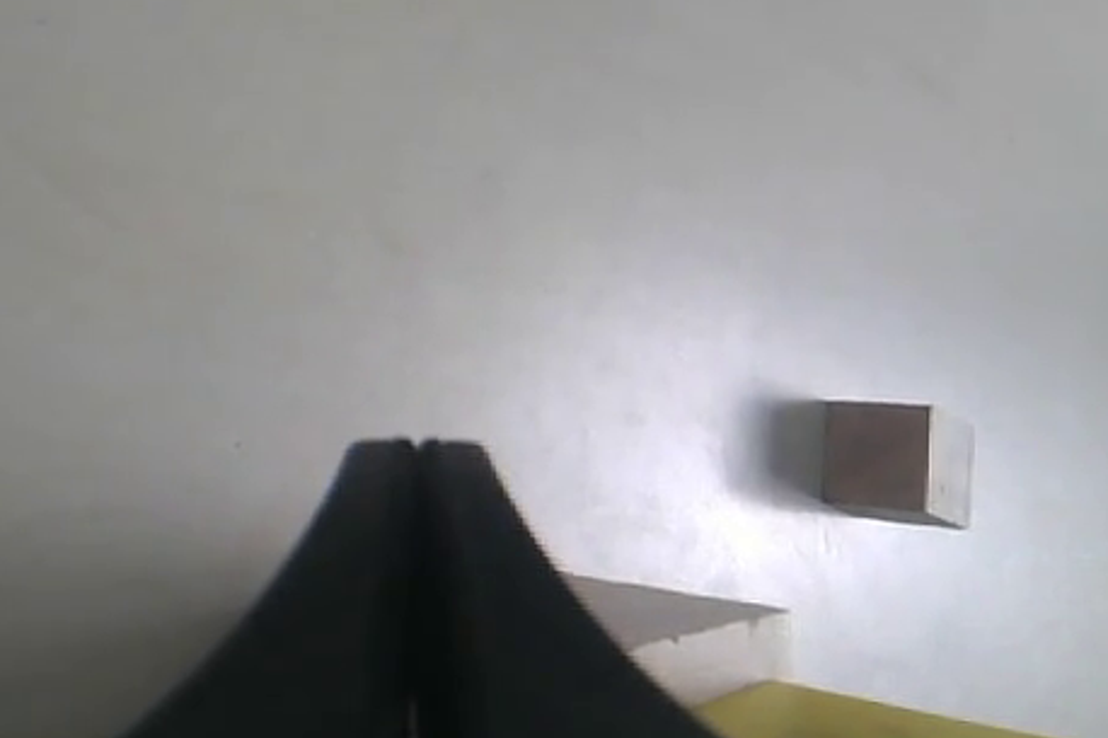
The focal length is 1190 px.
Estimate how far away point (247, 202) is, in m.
0.27
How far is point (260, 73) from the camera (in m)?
0.27
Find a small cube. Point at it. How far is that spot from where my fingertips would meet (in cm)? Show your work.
Where the fingertips would meet: pixel (430, 529), depth ~ 12.0 cm
Small cube: pixel (898, 458), depth ~ 43.8 cm
Forward = object depth - fingertip depth = 43.8 - 12.0 = 31.8 cm
Right of the fingertips ~ 17.5 cm
Down from the fingertips ~ 5.8 cm
Total distance = sqrt(forward**2 + right**2 + down**2) = sqrt(31.8**2 + 17.5**2 + 5.8**2) = 36.8 cm
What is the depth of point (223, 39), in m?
0.26
